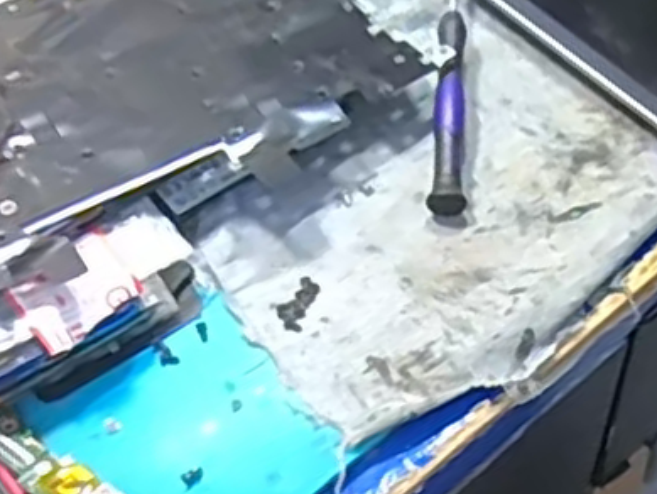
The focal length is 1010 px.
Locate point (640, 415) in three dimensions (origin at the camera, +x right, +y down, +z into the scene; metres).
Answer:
(0.183, 0.098, 0.568)

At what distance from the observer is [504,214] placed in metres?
0.405

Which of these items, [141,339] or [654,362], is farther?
[654,362]

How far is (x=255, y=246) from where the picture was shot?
0.409 metres

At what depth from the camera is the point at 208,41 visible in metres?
0.433

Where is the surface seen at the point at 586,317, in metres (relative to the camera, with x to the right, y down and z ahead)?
(0.101, 0.027, 0.384)

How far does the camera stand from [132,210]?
1.283 ft

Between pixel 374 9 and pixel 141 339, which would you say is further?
pixel 374 9

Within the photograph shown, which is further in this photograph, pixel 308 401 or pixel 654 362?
pixel 654 362

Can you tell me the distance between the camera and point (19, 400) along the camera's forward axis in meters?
0.382

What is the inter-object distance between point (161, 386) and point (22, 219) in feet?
0.250

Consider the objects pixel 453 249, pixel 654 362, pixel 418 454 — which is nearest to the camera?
pixel 418 454

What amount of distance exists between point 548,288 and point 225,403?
12.9 centimetres

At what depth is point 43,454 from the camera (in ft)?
1.183

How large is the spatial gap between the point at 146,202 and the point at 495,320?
0.140 metres

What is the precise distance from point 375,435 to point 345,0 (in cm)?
19.9

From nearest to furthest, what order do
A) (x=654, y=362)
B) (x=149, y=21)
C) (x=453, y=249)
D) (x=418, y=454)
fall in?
(x=418, y=454) < (x=453, y=249) < (x=149, y=21) < (x=654, y=362)

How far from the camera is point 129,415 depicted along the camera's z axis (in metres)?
0.373

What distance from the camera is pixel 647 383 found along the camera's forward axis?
563mm

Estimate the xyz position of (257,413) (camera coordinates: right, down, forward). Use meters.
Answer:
(-0.025, 0.061, 0.365)

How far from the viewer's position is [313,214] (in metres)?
0.418

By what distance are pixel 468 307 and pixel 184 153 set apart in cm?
12.4

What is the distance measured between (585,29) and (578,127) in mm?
627
